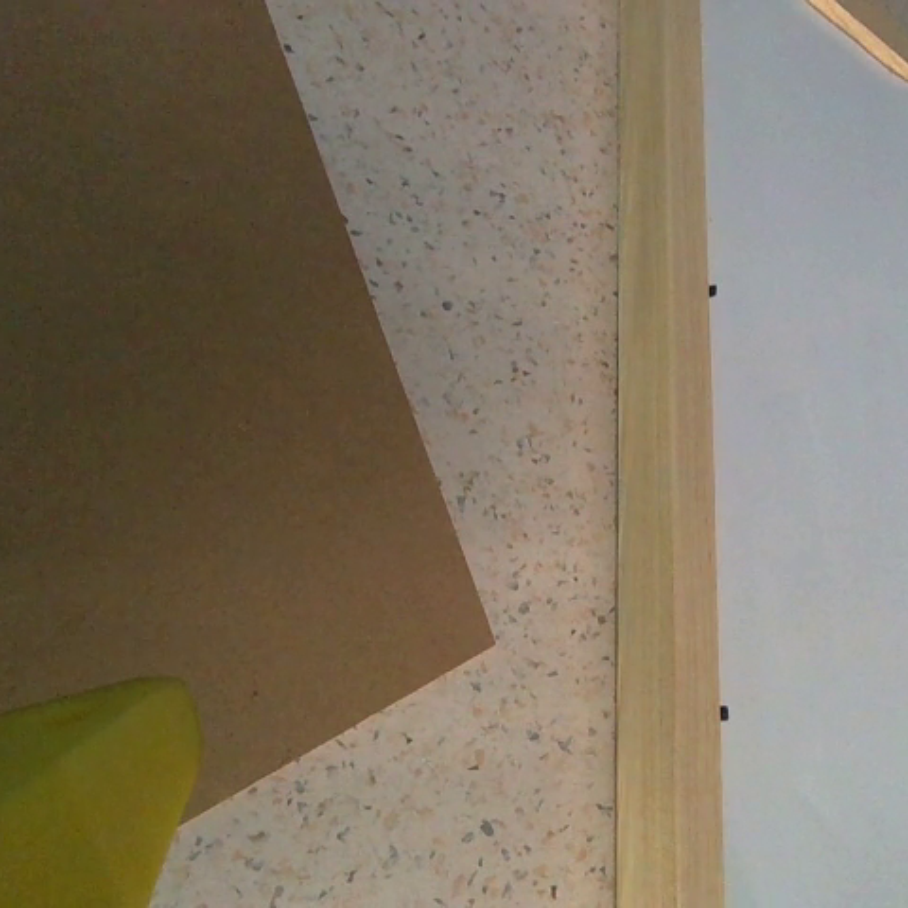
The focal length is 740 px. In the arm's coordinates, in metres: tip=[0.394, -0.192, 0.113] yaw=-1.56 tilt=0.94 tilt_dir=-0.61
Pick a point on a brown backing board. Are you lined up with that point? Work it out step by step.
Brown backing board: at (152, 377)
Where the gripper would land, going straight down: (295, 682)
Offset right in the image ~ -0.038 m
Offset up in the image ~ 0.066 m
Image right, in the arm's axes = (cos(yaw), sin(yaw)) = (cos(-1.56), sin(-1.56)) = (0.011, -1.000)
Image up, in the arm's axes = (-sin(yaw), cos(yaw)) = (1.000, 0.011)
Move = offset right * image right + offset up * image up = -0.038 * (0.011, -1.000) + 0.066 * (1.000, 0.011) = (0.066, 0.039) m
Goal = tip + move = (0.394, -0.192) + (0.066, 0.039) = (0.460, -0.153) m
Length of the move = sqrt(0.066**2 + 0.039**2) = 0.077 m
Lined up (within 0.02 m)? 0.077 >= 0.02, so no
